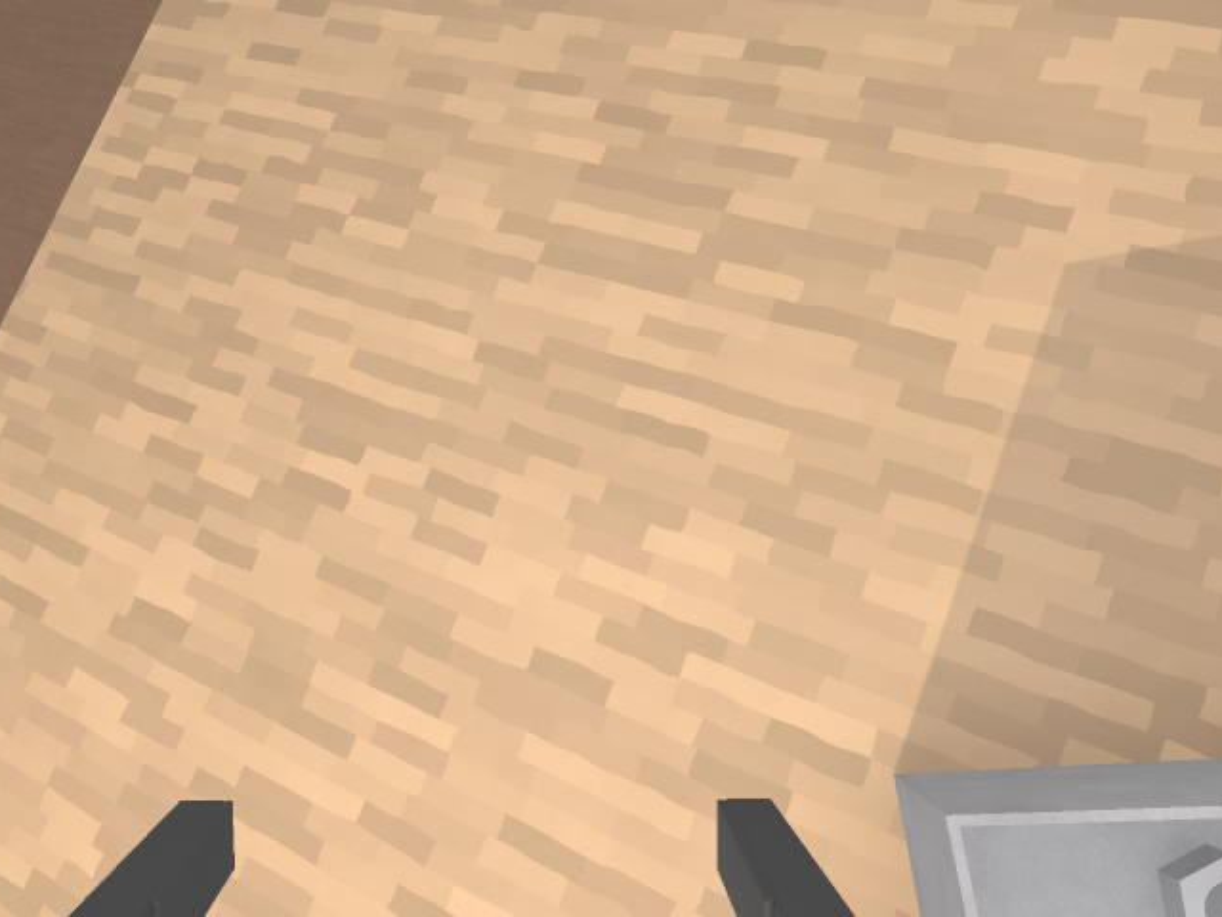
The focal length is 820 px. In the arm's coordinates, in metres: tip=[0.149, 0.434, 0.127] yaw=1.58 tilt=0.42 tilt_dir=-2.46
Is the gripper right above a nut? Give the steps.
Nut: at (1215, 866)
Spot straight below the gripper: (613, 755)
Error right in the picture ≈ 0.162 m
Error up in the picture ≈ -0.022 m
Picture right, in the arm's axes = (cos(yaw), sin(yaw)) = (cos(1.58), sin(1.58)) = (-0.009, 1.000)
Picture up, in the arm's axes = (-sin(yaw), cos(yaw)) = (-1.000, -0.009)
Move = error right × picture right + error up × picture up = 0.162 × (-0.009, 1.000) + (-0.022) × (-1.000, -0.009) = (0.021, 0.162) m
Target = tip + move = (0.149, 0.434) + (0.021, 0.162) = (0.170, 0.596) m
Distance to move = √(0.021² + 0.162²) = 0.163 m
Lined up (within 0.02 m)? 0.163 ≥ 0.02, so no
